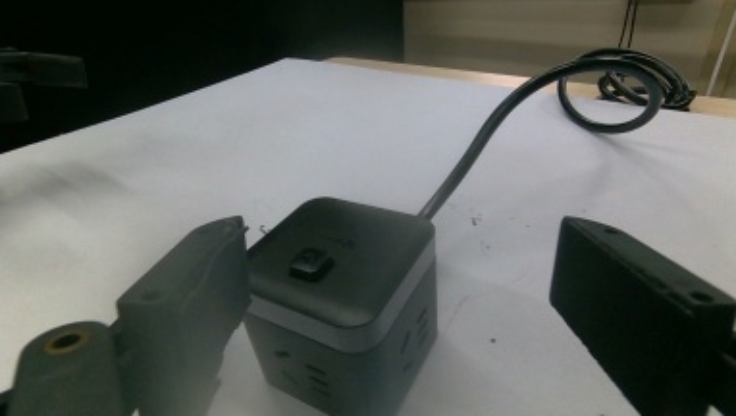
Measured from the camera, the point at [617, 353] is 0.08 meters away.
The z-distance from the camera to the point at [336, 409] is 0.15 meters.
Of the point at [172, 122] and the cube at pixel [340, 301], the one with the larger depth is the point at [172, 122].
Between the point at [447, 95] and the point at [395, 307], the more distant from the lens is the point at [447, 95].
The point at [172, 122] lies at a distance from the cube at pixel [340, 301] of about 0.41 meters.
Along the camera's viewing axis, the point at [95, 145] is 0.42 meters out.
